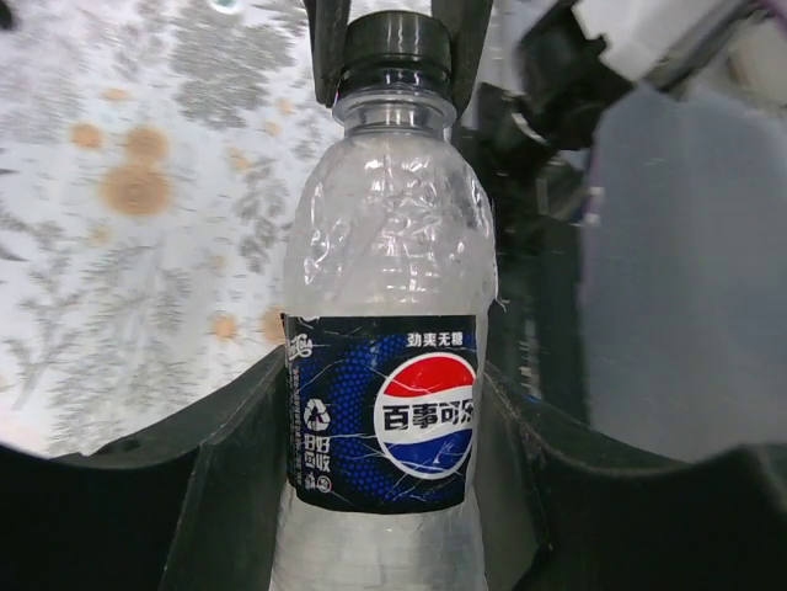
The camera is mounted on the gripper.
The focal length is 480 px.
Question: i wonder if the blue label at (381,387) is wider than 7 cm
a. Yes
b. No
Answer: b

